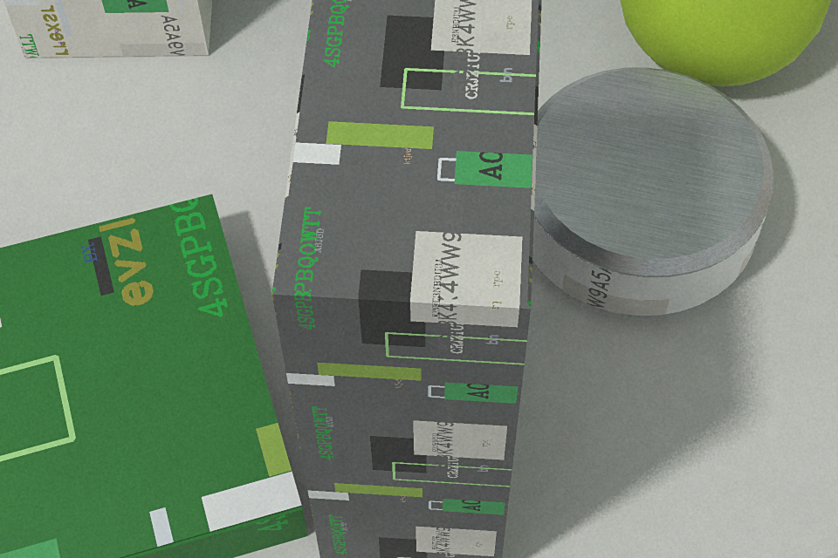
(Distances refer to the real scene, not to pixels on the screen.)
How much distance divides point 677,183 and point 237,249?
0.153m

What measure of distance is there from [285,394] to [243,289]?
1.72 inches

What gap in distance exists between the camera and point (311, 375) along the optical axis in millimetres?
352

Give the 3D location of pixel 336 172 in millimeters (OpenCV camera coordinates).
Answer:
(-18, -24, 335)

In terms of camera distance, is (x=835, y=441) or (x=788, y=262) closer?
(x=835, y=441)

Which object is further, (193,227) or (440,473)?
(193,227)

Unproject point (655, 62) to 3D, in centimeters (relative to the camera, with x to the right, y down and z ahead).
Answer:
(8.6, -7.8, 54.3)

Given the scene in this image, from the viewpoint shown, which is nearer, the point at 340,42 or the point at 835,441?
the point at 340,42

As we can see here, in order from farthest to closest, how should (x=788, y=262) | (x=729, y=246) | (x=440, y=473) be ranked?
(x=788, y=262) → (x=729, y=246) → (x=440, y=473)

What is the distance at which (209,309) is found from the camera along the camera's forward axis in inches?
19.09

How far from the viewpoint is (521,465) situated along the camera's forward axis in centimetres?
48.2

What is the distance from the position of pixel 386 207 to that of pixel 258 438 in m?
0.153

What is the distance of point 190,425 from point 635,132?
0.581 feet

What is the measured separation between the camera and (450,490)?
0.406 metres

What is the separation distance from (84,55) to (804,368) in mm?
287

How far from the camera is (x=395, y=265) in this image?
323 mm

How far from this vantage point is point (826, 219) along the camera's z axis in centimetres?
52.9

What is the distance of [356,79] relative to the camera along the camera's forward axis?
1.143 ft

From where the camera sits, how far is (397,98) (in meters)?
0.345

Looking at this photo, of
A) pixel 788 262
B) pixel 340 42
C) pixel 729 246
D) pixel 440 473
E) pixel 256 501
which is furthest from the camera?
pixel 788 262

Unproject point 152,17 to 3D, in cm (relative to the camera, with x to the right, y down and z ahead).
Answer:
(-9.7, -9.6, 54.8)

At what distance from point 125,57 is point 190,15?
37mm

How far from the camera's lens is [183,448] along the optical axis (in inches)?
18.12
